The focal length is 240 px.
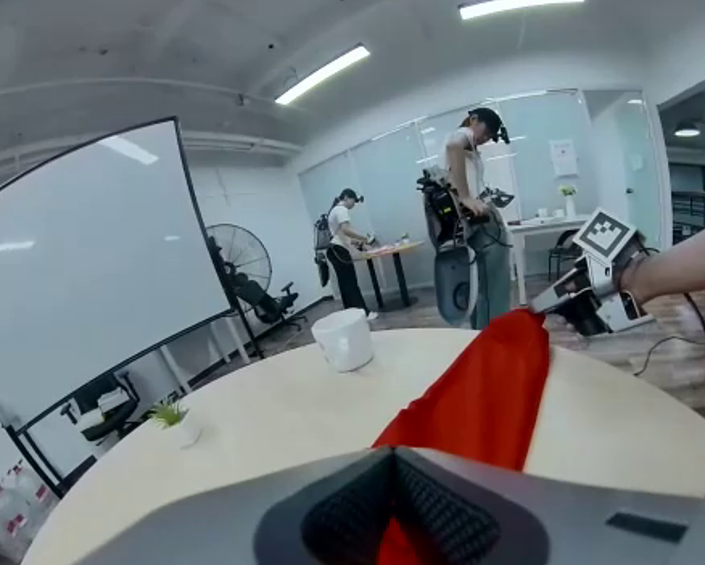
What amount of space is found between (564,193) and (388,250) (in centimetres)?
203.4

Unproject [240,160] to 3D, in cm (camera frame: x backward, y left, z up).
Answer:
(-361.7, 175.5, 193.8)

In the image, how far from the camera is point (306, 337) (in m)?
2.944

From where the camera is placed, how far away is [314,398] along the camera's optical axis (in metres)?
0.357

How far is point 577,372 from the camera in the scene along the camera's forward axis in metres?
0.210

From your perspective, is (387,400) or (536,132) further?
(536,132)

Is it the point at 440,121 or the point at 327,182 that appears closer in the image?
the point at 440,121

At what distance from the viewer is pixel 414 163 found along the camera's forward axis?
325.4cm

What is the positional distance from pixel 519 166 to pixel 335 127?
2748 millimetres

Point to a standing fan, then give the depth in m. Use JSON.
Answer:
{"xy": [239, 256], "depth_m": 2.111}

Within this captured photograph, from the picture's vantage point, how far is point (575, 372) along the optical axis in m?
0.211

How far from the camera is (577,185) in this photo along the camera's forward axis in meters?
2.232

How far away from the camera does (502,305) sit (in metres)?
1.220

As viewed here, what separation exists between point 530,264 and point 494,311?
2.239m

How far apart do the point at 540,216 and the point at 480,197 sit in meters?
1.678

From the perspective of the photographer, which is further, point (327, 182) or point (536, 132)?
point (327, 182)

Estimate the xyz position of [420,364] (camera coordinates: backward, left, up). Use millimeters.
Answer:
(-358, -108, -129)

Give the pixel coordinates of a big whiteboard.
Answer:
(81,277)

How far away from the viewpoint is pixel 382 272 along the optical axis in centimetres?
403.9
